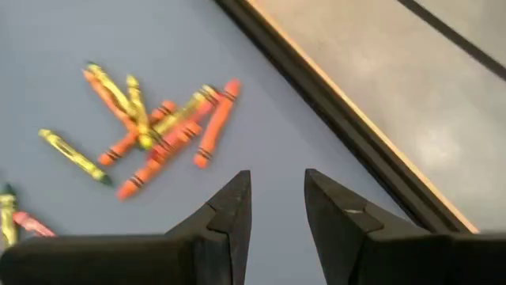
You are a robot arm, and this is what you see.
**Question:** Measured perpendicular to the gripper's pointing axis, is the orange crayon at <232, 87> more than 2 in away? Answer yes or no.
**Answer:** No

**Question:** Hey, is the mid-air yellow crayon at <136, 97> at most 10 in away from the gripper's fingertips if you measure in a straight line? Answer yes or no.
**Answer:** Yes

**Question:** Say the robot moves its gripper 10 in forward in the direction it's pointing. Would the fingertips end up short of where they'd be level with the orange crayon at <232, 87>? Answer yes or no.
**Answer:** No

